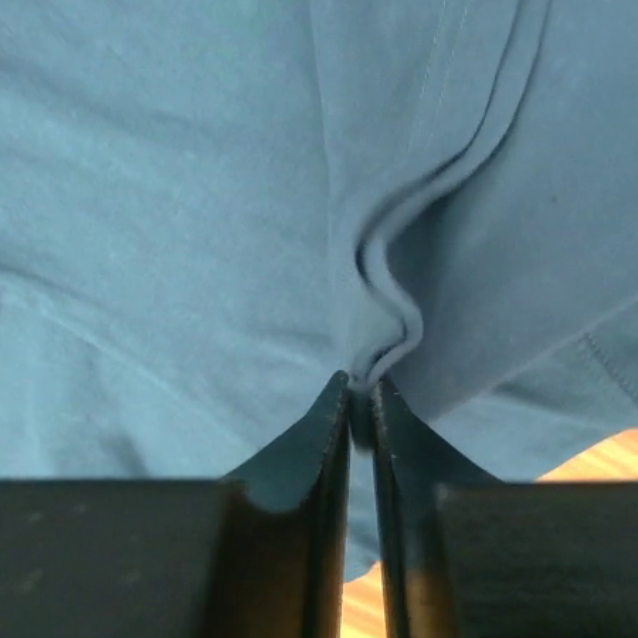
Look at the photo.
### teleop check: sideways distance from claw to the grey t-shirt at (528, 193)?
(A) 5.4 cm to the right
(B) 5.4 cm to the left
A

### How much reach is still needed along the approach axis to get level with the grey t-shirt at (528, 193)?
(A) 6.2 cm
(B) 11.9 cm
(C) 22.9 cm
A

